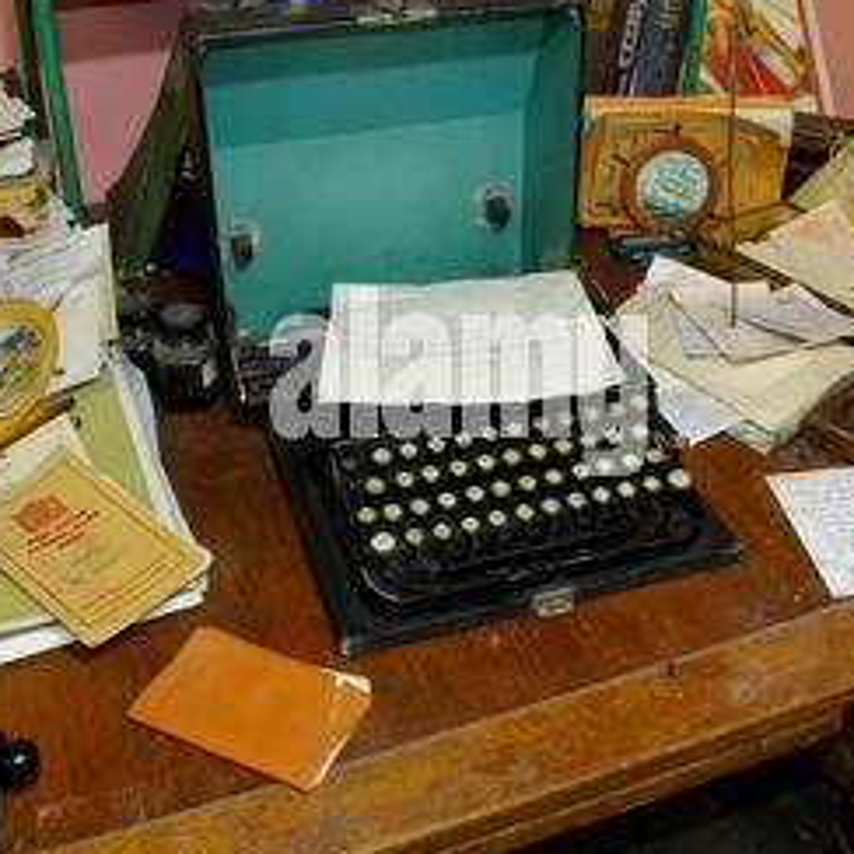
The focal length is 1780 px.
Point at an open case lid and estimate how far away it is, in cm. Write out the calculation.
Location: (386, 141)
Opposite edges: (211, 187), (575, 92)
Size in the image = √((575 - 211)² + (187 - 92)²) = 376 px
Actual size ≈ 30.5 cm
Distance = focal length · actual size / size in the image = 1780 · 30.5 / 376 = 144.4 cm
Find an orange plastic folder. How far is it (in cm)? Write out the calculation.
Location: (253, 708)
Opposite edges: (152, 684), (351, 729)
Size in the image = √((351 - 152)² + (729 - 684)²) = 204 px
Actual size ≈ 13.0 cm
Distance = focal length · actual size / size in the image = 1780 · 13.0 / 204 = 113.4 cm
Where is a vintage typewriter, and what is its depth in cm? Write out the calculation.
Location: (421, 211)
Opposite edges: (330, 1), (526, 610)
Size in the image = √((526 - 330)² + (610 - 1)²) = 640 px
Actual size ≈ 50.0 cm
Distance = focal length · actual size / size in the image = 1780 · 50.0 / 640 = 139.1 cm
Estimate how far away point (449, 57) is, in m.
1.440
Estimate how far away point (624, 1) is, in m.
1.595
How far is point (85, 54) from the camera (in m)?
1.640
